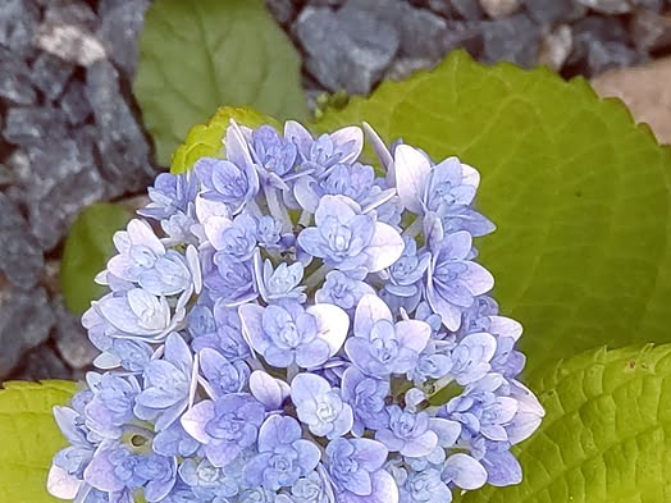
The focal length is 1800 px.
Kindly provide the distance between the green leaf at [562, 204] and the small blue flower at [293, 332]. Tell me briefly.

The distance is about 0.156m.

What is the true length of the small blue flower at [293, 332], not its size in pixels? Tell me briefly.

About 0.023m.

Give the depth of the small blue flower at [293, 332] relative to the camera. Tell me briefly.

Maybe 0.401m.

the depth at the green leaf at [562, 204]? Tell me briefly.

It's about 0.533m away.

